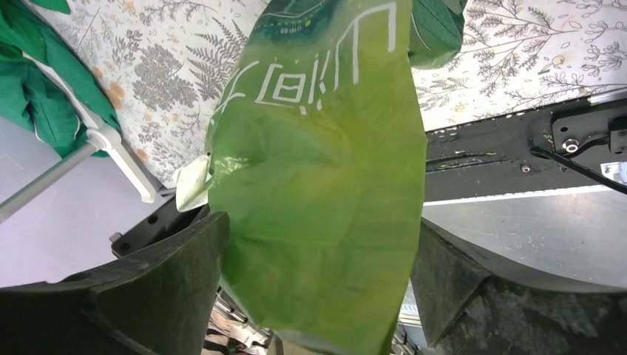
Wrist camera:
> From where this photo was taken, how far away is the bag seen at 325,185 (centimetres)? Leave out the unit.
13.4
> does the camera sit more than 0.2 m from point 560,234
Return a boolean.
True
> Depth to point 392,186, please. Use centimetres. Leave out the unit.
12.5
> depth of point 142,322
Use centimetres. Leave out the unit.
7.8
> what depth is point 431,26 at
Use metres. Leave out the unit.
0.187
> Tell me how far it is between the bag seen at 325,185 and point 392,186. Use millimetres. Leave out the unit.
28
